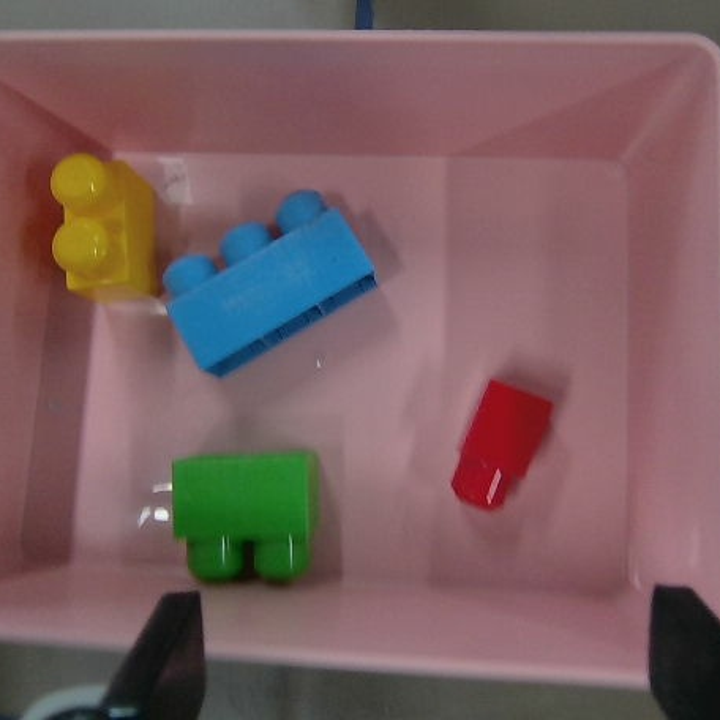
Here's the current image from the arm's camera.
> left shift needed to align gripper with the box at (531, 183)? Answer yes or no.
No.
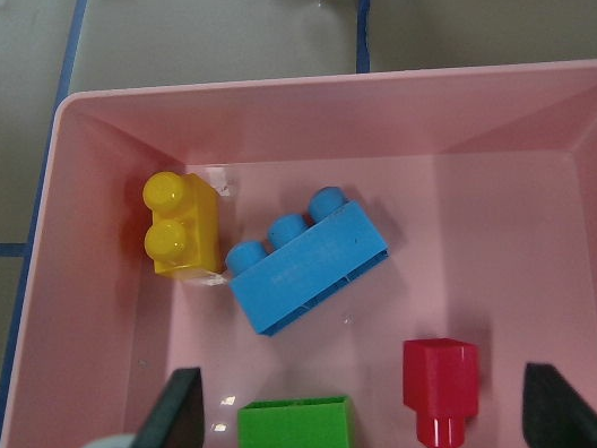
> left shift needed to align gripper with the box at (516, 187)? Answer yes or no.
No.
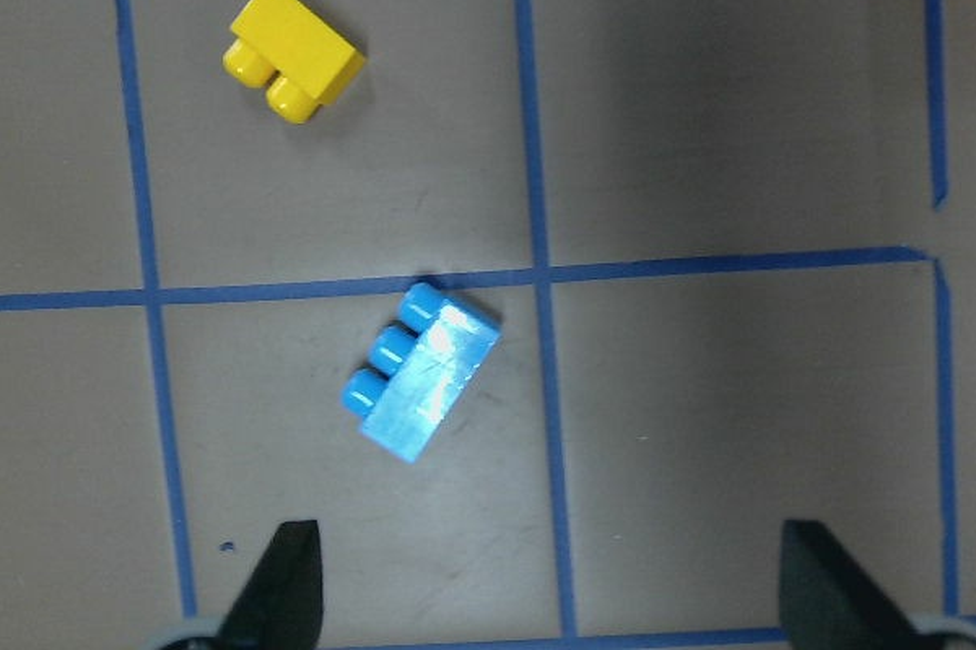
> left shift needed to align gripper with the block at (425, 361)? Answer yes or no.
Yes.
